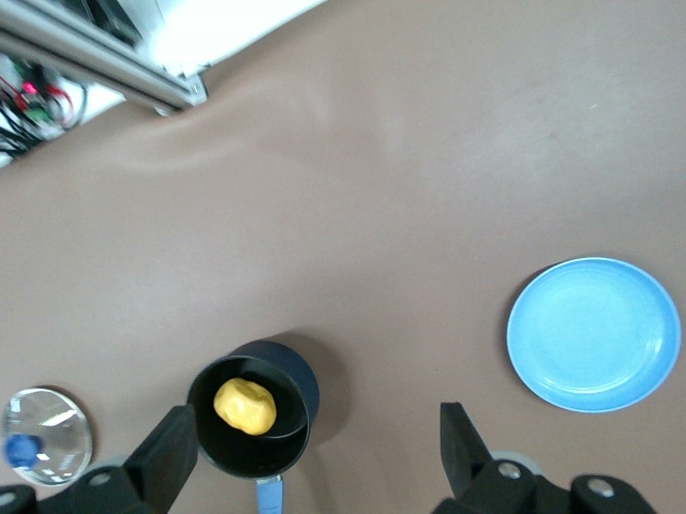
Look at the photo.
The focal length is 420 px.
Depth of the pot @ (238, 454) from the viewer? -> 55.5 centimeters.
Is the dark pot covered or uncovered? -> The dark pot is uncovered.
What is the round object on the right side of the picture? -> It is a blue plate.
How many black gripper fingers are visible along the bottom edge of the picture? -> Two fingers
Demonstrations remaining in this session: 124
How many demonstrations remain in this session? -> 124 demonstrations
